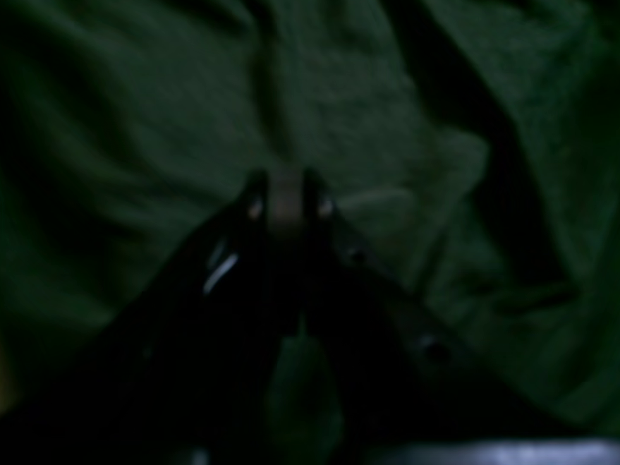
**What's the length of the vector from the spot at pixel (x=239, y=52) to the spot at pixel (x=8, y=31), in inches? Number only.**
2.8

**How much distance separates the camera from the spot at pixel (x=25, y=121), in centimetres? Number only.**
10.9

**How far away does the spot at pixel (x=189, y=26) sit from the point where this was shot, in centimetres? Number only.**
13.0

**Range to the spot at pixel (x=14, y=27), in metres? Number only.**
0.111

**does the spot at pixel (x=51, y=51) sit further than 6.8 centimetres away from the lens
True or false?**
True.

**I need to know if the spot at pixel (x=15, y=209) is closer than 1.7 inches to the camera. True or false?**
False.

